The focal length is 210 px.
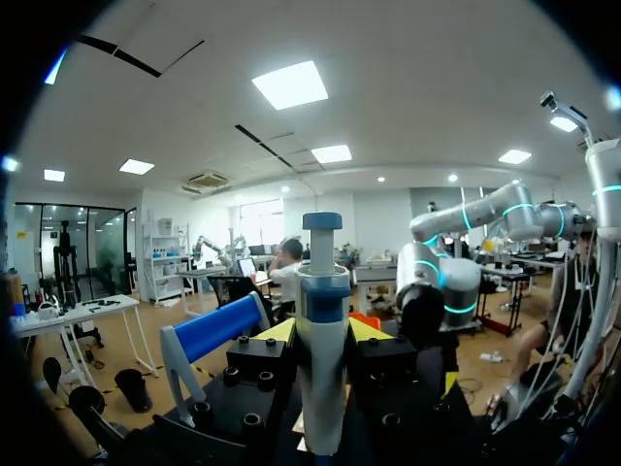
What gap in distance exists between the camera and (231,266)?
2.910 meters

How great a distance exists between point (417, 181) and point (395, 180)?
0.612m

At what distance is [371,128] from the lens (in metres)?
2.469

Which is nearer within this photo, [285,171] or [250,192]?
[285,171]

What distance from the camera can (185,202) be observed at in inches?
178.80

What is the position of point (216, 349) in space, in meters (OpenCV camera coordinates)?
(-1.168, 1.209, 1.890)

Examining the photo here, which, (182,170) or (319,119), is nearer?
(319,119)

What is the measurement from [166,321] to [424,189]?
6577mm

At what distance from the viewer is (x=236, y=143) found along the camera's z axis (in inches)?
100.78

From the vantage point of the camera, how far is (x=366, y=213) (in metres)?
5.354

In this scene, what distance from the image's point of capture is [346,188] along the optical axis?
5.312m

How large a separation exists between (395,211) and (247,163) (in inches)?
151.47

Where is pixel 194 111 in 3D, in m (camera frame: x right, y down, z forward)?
(-1.373, -1.439, 1.592)

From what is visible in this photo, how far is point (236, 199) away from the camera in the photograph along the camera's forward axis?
17.647 feet

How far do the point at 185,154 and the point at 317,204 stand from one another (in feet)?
12.097

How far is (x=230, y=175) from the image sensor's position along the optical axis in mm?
3802

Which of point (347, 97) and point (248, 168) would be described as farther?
point (248, 168)
